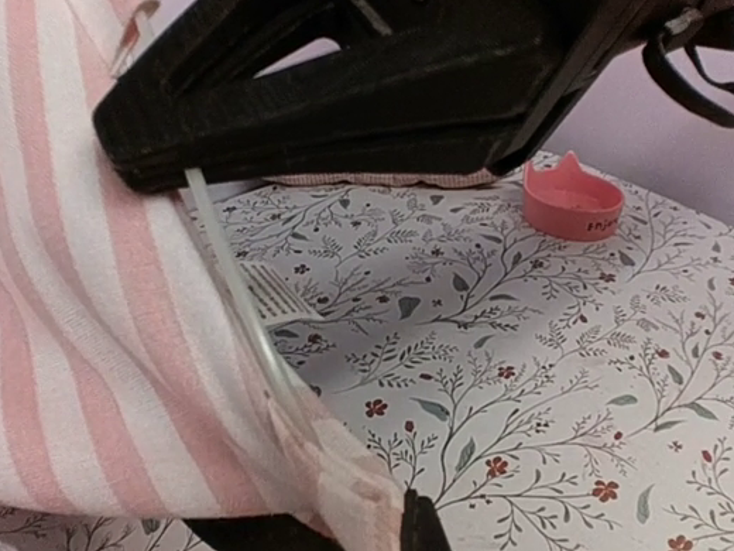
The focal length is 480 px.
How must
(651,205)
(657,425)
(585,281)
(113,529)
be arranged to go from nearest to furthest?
(113,529) → (657,425) → (585,281) → (651,205)

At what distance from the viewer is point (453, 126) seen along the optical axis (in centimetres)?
8.7

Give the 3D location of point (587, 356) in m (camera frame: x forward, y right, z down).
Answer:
(0.357, 0.178, 0.066)

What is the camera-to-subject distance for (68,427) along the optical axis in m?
0.094

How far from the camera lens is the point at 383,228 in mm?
554

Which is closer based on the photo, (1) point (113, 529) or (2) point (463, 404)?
(1) point (113, 529)

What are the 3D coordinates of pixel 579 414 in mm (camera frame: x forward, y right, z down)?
(311, 151, 100)

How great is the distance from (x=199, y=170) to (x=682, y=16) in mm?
125

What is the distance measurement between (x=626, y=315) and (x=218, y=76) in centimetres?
41.3

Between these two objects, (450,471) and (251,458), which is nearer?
(251,458)

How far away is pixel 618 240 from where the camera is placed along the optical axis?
1.654 ft

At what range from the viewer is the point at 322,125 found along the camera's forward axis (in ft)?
0.250

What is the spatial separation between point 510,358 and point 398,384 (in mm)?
92

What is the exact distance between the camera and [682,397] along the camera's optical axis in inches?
12.13

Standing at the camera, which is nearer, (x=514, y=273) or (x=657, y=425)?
(x=657, y=425)

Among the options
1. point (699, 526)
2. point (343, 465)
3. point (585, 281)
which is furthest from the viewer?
point (585, 281)

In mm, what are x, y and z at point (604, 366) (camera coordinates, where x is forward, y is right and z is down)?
(346, 188, 73)

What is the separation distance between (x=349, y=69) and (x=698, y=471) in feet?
1.093

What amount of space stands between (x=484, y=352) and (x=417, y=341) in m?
0.056

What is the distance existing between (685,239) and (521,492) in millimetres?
412

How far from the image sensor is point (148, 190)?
0.269 ft

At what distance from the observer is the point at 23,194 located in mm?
80

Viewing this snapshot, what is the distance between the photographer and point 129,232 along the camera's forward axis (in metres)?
0.080
